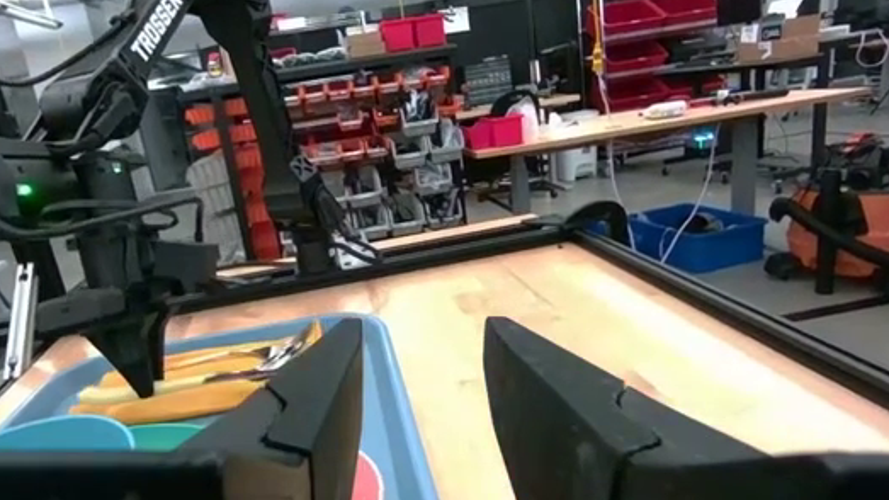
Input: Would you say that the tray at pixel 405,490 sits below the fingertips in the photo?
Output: yes
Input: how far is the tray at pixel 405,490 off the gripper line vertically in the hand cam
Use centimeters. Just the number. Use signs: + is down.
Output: +21.0
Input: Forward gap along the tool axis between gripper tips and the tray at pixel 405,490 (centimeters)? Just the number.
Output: 17.0
